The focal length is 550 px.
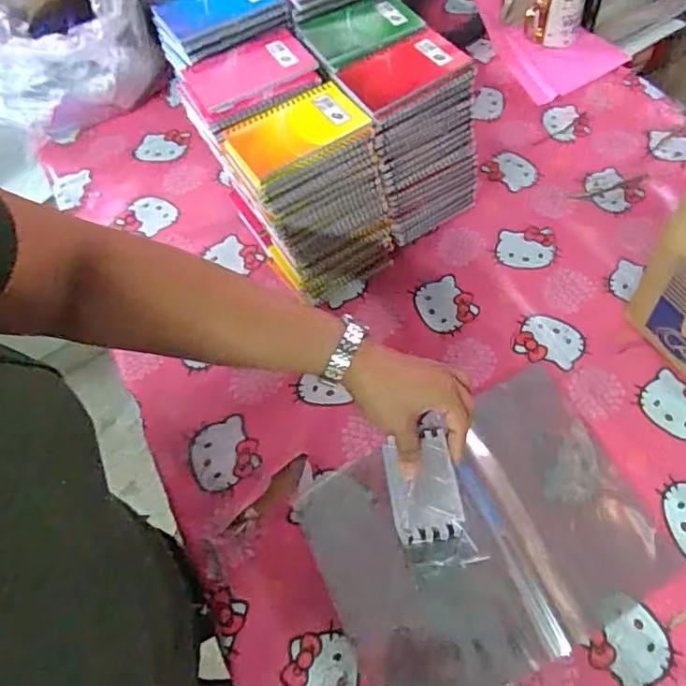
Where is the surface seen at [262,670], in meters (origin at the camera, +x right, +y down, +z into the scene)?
(-0.067, 0.299, 0.561)

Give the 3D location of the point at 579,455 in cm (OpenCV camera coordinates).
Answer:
(26.8, 12.4, 59.7)

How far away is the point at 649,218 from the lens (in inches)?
27.49

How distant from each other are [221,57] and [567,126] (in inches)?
20.93

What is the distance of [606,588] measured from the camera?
0.529m

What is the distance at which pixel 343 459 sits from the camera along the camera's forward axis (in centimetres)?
63.7

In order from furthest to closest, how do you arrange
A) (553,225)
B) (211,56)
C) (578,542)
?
(553,225) → (211,56) → (578,542)

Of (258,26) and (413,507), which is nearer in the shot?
(413,507)

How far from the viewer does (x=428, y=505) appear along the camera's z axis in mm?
468

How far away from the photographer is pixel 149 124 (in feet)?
3.128

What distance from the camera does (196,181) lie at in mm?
874

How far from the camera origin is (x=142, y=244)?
0.425m

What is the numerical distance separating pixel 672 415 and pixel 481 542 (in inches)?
10.37

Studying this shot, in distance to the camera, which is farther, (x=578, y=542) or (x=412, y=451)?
(x=578, y=542)

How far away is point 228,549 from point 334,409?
178 millimetres

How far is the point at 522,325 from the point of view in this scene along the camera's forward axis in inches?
26.49

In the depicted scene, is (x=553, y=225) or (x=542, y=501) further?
(x=553, y=225)

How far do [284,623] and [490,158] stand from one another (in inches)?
26.26

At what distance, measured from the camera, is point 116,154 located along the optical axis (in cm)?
93.0

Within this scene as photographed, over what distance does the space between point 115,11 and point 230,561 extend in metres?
0.804

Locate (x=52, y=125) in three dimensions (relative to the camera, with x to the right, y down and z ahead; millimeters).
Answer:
(-449, -351, 930)

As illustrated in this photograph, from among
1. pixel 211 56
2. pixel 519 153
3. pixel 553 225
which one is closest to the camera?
pixel 211 56

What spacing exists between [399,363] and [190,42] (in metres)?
0.442
